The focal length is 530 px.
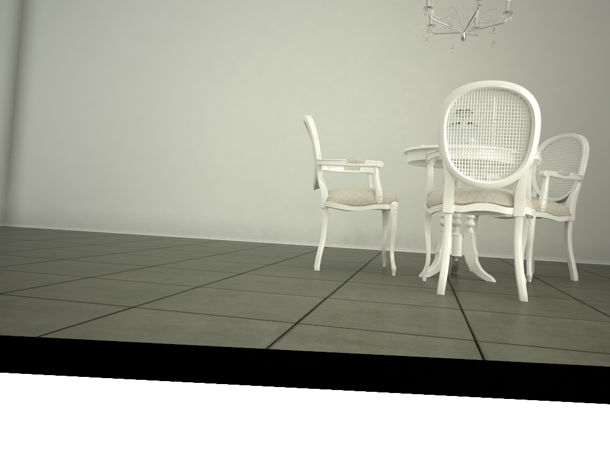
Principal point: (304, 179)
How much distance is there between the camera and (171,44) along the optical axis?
660 cm

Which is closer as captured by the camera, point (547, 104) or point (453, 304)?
point (453, 304)

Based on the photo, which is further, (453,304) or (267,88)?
(267,88)

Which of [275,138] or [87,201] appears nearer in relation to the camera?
[275,138]

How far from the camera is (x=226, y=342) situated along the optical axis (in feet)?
4.90

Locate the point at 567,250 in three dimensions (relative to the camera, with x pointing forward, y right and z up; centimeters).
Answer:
(366, 183, -49)

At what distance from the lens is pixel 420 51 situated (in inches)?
233

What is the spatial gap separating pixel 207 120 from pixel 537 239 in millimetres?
3973

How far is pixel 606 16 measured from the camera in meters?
5.53

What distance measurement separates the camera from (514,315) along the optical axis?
216 centimetres

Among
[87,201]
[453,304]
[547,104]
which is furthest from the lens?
[87,201]

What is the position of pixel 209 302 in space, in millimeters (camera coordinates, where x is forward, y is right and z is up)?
(2113, -382, -493)

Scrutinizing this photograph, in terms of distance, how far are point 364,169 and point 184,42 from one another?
12.0 feet

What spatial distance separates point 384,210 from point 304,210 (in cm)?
225

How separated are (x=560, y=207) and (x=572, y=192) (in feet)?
0.79

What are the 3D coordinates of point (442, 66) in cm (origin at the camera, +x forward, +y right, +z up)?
(586, 154, 125)

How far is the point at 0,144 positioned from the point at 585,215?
23.1ft

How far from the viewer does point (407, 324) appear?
6.11 feet

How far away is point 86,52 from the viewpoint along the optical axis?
22.5ft

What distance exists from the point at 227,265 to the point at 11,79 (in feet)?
17.0

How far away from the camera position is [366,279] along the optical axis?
10.1 ft

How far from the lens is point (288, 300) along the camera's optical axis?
225 cm

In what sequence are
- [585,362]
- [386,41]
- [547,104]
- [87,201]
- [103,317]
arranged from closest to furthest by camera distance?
[585,362], [103,317], [547,104], [386,41], [87,201]
